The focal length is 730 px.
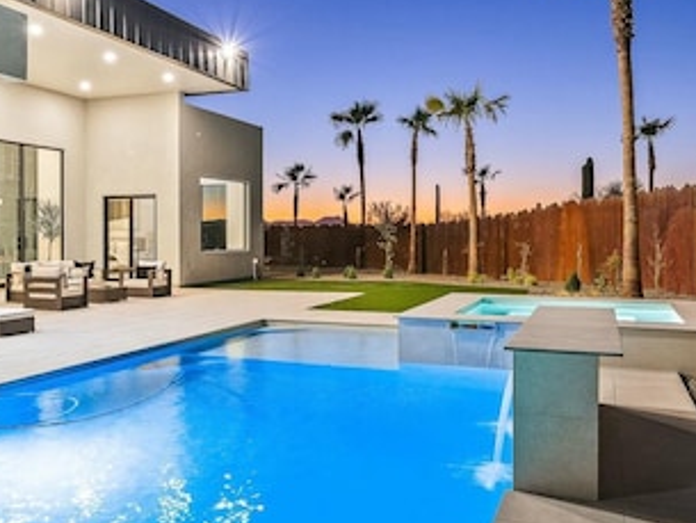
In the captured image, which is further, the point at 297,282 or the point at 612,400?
the point at 297,282

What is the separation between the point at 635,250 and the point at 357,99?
1938 centimetres

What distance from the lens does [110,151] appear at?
16827 mm

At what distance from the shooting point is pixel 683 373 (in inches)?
277

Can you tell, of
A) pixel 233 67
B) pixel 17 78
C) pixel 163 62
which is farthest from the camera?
pixel 233 67

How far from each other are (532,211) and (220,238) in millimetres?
8302

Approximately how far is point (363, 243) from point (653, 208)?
13246mm

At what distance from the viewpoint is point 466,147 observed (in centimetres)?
2169

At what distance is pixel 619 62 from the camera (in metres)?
12.7

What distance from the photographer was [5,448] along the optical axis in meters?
5.06

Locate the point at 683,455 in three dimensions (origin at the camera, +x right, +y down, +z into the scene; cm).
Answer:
(195, 113, 446)

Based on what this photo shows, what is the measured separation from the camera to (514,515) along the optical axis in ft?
11.4

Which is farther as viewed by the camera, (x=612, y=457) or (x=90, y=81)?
(x=90, y=81)

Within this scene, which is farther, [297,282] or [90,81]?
[297,282]

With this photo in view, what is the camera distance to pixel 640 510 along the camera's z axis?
3.58 meters

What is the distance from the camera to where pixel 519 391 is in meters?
3.74

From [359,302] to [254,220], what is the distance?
23.0 feet

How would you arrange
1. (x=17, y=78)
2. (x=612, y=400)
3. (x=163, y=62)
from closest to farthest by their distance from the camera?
(x=612, y=400) → (x=17, y=78) → (x=163, y=62)

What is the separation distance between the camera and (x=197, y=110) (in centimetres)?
1692

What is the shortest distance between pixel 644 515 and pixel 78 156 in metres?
15.8

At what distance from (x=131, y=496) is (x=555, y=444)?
2457mm

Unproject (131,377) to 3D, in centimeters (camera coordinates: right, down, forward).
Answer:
(-226, 120, 742)

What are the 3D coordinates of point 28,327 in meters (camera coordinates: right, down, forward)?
(-4.28, 0.87, 9.42)
